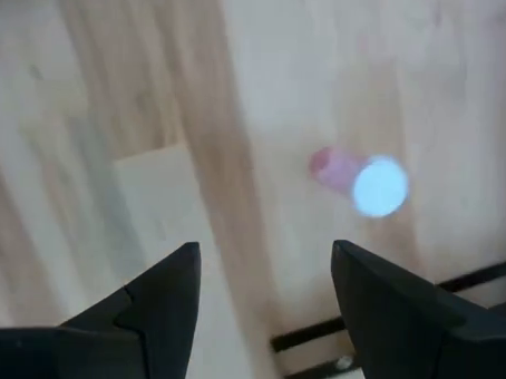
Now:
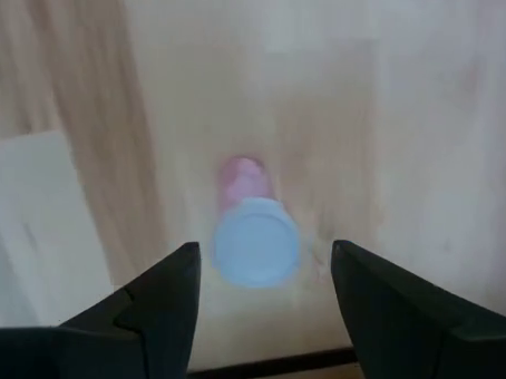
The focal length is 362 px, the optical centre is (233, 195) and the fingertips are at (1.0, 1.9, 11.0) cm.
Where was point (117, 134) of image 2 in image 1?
[225, 142]
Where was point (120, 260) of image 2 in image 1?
[226, 243]
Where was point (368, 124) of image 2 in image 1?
[399, 117]
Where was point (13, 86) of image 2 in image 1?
[152, 115]
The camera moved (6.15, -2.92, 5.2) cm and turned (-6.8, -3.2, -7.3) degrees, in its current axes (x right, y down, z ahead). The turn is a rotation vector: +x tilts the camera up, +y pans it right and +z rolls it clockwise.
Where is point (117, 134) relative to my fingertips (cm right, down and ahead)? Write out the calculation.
Same point in image 1: (225, 142)
Lens distortion: small
Without the rotation = (225, 142) rotated by (6.8, 3.2, 7.3) degrees = (255, 98)
Disparity in x = 255 − 117 = 138 px
Pixels from centre = 255 − 233 = 22 px
Depth = (focal length × move right − pixels from centre × move ahead) / disparity = (362 × 6.15 − 22 × 5.2) / 138 = (2226.3 − 114.4) / 138 = 2111.9 / 138 = 15.3 cm
Right of the camera = (x − centre x) × depth / focal length = (117 − 233) × 15.3 / 362 = -4.9 cm
Down from the camera = (y − centre y) × depth / focal length = (134 − 195) × 15.3 / 362 = -2.6 cm
Offset = (right, down, depth) − fingertips = (-4.9, -2.6, 15.3) − (1.0, 1.9, 11.0) = (-5.9, -4.5, 4.3) cm
Between the fingers? no
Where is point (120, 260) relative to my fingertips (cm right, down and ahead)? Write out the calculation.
Same point in image 1: (226, 243)
Lens distortion: small
Without the rotation = (226, 243) rotated by (6.8, 3.2, 7.3) degrees = (243, 200)
Disparity in x = 243 − 120 = 123 px
Pixels from centre = 243 − 233 = 10 px
Depth = (focal length × move right − pixels from centre × move ahead) / disparity = (362 × 6.15 − 10 × 5.2) / 123 = (2226.3 − 52) / 123 = 2174.3 / 123 = 17.7 cm
Right of the camera = (x − centre x) × depth / focal length = (120 − 233) × 17.7 / 362 = -5.5 cm
Down from the camera = (y − centre y) × depth / focal length = (260 − 195) × 17.7 / 362 = 3.2 cm
Offset = (right, down, depth) − fingertips = (-5.5, 3.2, 17.7) − (1.0, 1.9, 11.0) = (-6.5, 1.3, 6.7) cm
Between the fingers? no
